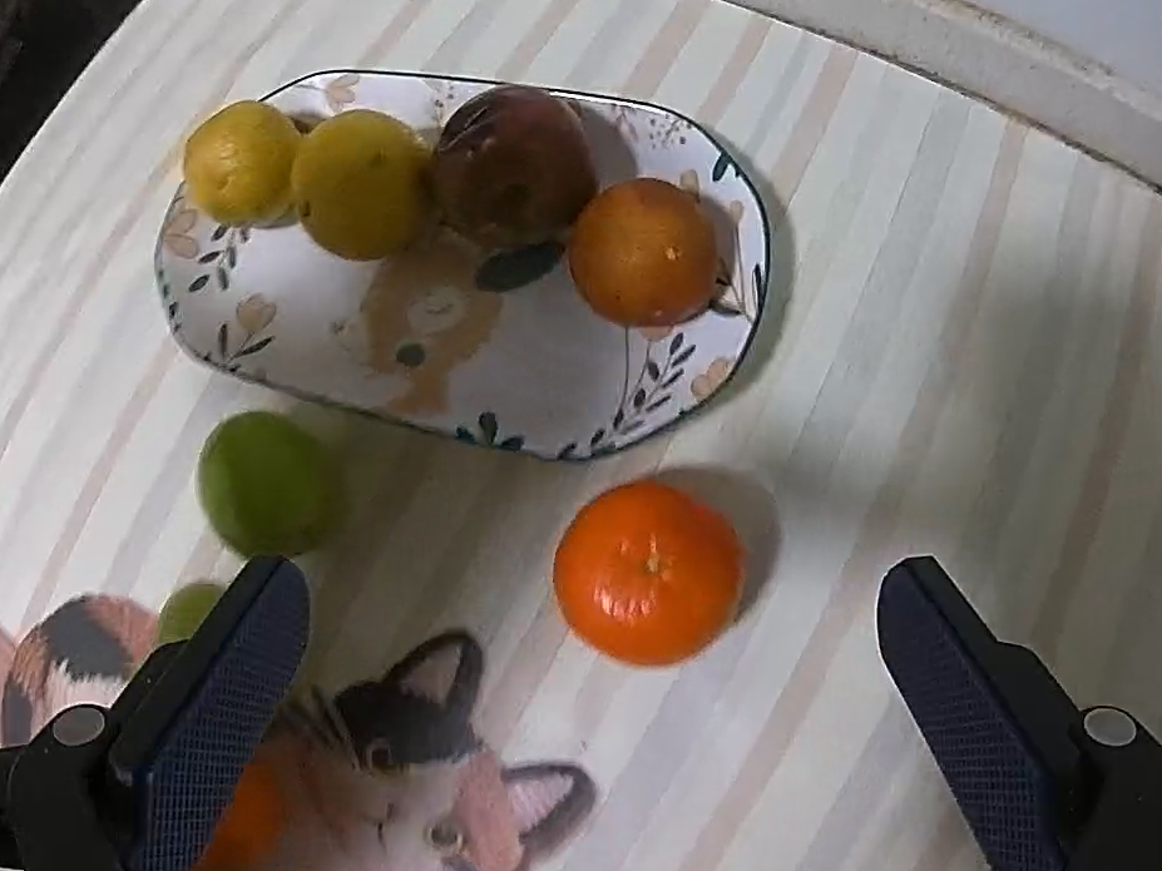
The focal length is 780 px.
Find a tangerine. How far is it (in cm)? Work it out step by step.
Location: (647, 573)
Opposite edges: (568, 527), (729, 624)
Apparent size = sqrt((729 - 568)^2 + (624 - 527)^2) = 188 px
Actual size ≈ 6.2 cm
Distance from the camera = focal length * actual size / apparent size = 780 * 6.2 / 188 = 25.7 cm
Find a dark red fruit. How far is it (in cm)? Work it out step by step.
Location: (515, 184)
Opposite edges: (433, 186), (591, 150)
Apparent size = sqrt((591 - 433)^2 + (186 - 150)^2) = 162 px
Actual size ≈ 6.1 cm
Distance from the camera = focal length * actual size / apparent size = 780 * 6.1 / 162 = 29.4 cm
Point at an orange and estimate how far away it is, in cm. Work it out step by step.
Location: (644, 250)
Opposite edges: (571, 228), (725, 282)
Apparent size = sqrt((725 - 571)^2 + (282 - 228)^2) = 163 px
Actual size ≈ 6.0 cm
Distance from the camera = focal length * actual size / apparent size = 780 * 6.0 / 163 = 28.7 cm
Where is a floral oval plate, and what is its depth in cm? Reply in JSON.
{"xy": [296, 366], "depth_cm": 30.8}
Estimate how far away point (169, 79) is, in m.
0.406
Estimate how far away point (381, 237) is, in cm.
29.6
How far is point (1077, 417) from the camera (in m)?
0.283
